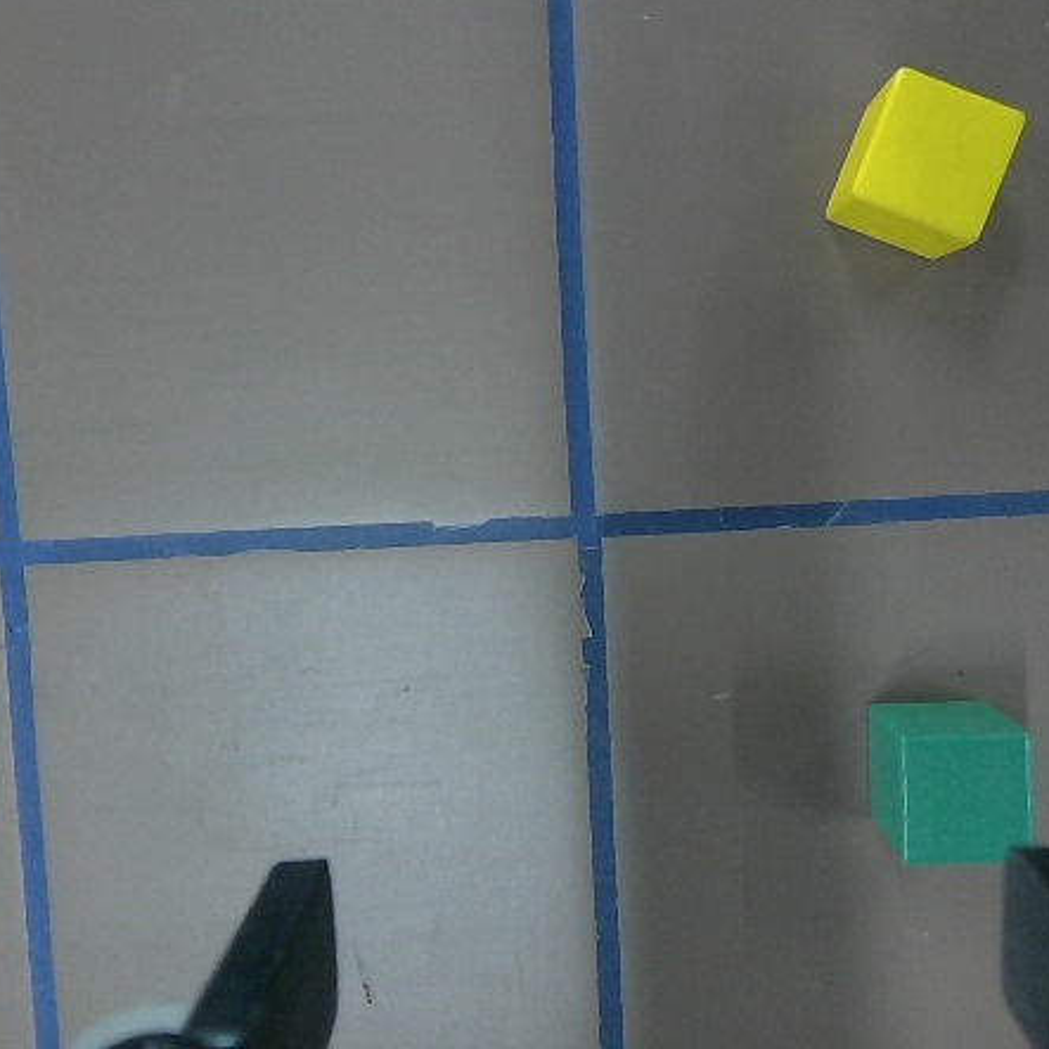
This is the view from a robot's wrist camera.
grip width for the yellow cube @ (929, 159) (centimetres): 5.3
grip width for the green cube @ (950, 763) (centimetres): 6.0
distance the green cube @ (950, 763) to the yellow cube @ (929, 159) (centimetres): 22.1
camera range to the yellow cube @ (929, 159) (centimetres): 39.1
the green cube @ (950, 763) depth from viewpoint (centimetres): 40.8
